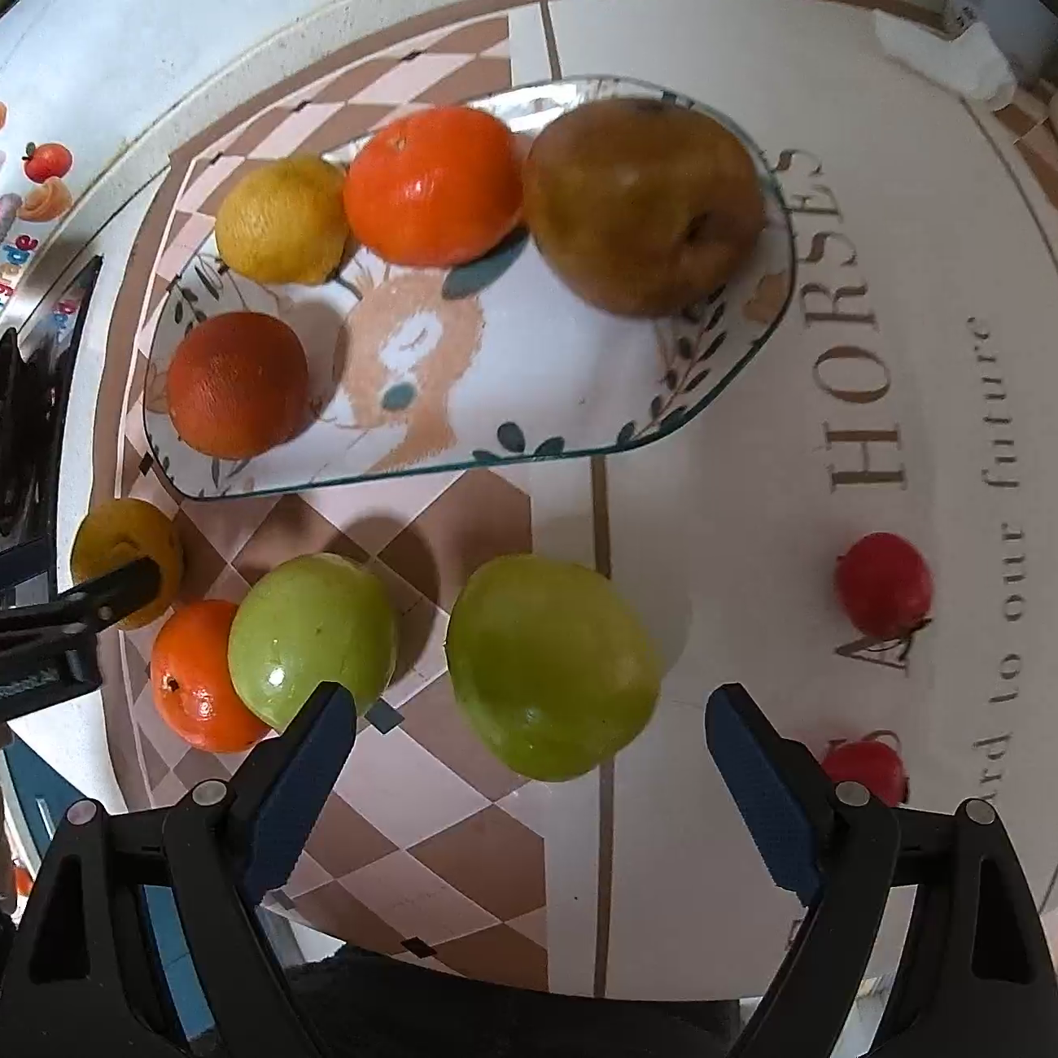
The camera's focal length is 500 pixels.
Tell me which of the oval patterned plate and the green fruit seen at (553, 662) sits nearer to the lens. Reply in plain English. Pretty sure it's the green fruit.
Give your best guess for how wide the green fruit seen at (553, 662) is. Reply in plain English. Something like 48 millimetres.
